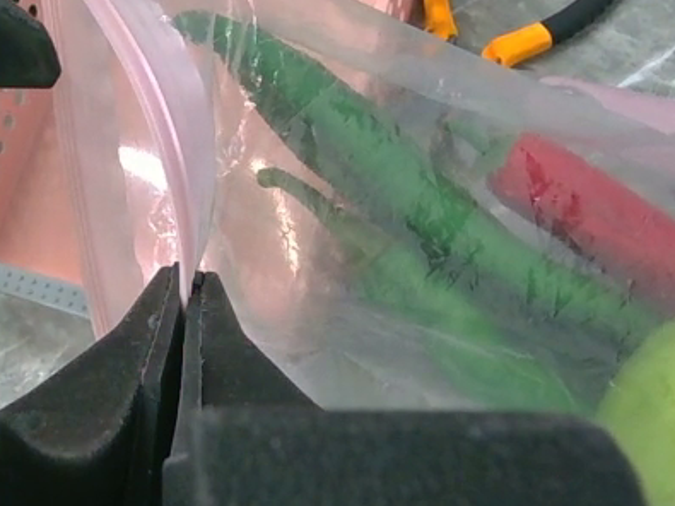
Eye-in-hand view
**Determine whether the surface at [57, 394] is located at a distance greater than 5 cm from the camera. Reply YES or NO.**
YES.

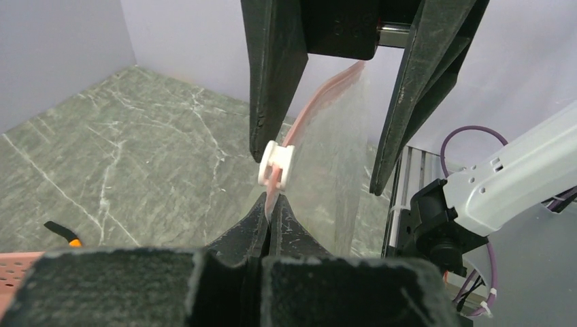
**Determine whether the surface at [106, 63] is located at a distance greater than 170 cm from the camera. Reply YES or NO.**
NO.

